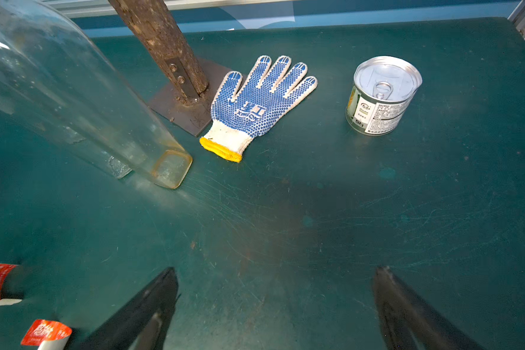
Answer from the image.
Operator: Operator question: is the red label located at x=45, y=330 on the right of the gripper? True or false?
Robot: false
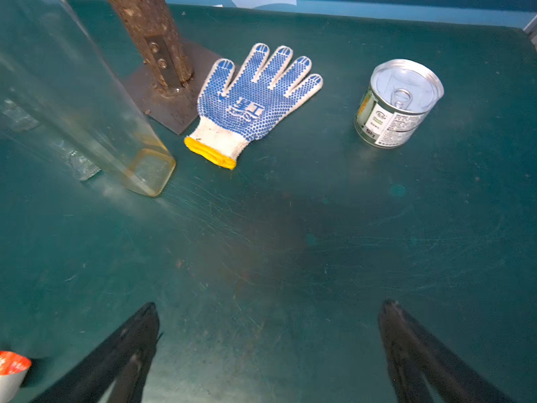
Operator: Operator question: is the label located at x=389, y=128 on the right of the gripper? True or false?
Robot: true
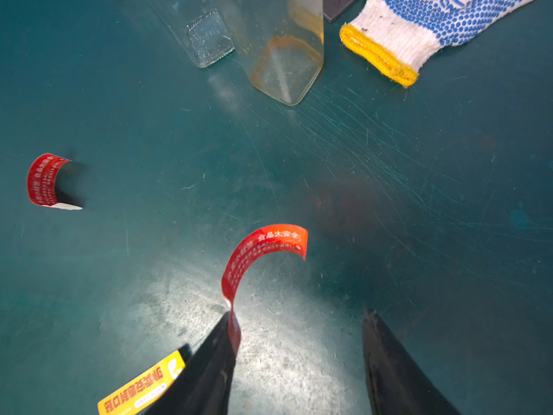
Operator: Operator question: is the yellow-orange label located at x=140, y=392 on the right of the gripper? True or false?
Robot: false
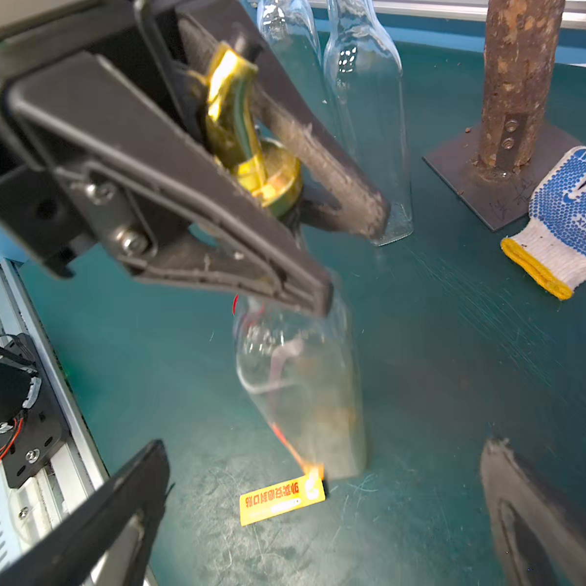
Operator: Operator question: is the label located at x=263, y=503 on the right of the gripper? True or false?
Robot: false
